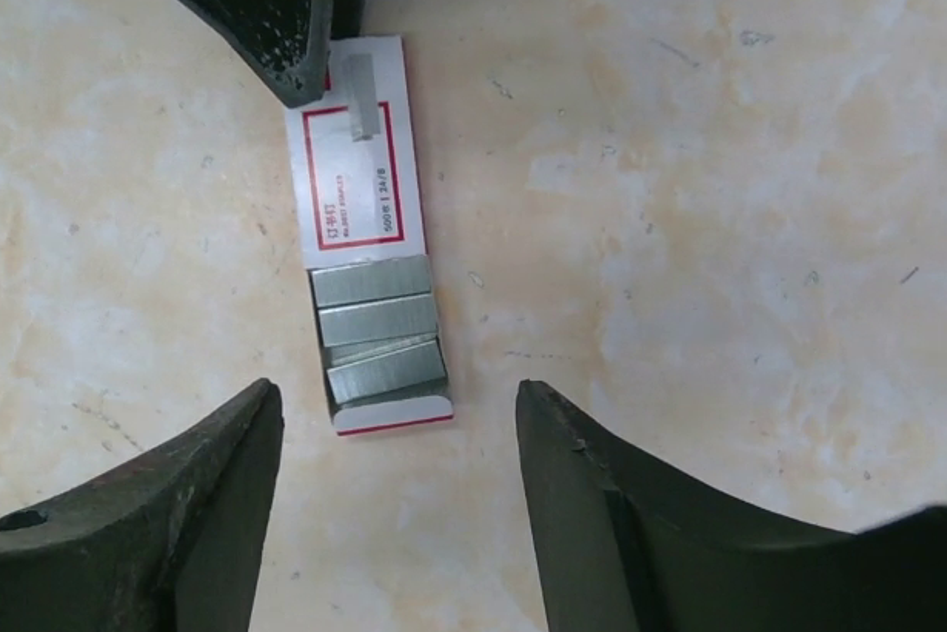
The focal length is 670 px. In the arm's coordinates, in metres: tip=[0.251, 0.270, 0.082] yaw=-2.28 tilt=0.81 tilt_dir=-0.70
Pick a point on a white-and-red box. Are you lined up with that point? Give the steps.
White-and-red box: pixel (354, 174)
Where the gripper would land if lowered straight down: (407, 356)
Gap right in the image ≈ -0.017 m
Gap up in the image ≈ 0.057 m
Image right, in the arm's axes = (cos(yaw), sin(yaw)) = (cos(-2.28), sin(-2.28)) = (-0.651, -0.759)
Image up, in the arm's axes = (-sin(yaw), cos(yaw)) = (0.759, -0.651)
Move = gap right * image right + gap up * image up = -0.017 * (-0.651, -0.759) + 0.057 * (0.759, -0.651) = (0.054, -0.024) m
Target = tip + move = (0.251, 0.270) + (0.054, -0.024) = (0.305, 0.246) m
Distance to move = sqrt(0.054^2 + (-0.024)^2) = 0.059 m
Lined up (within 0.02 m)? 0.059 >= 0.02, so no
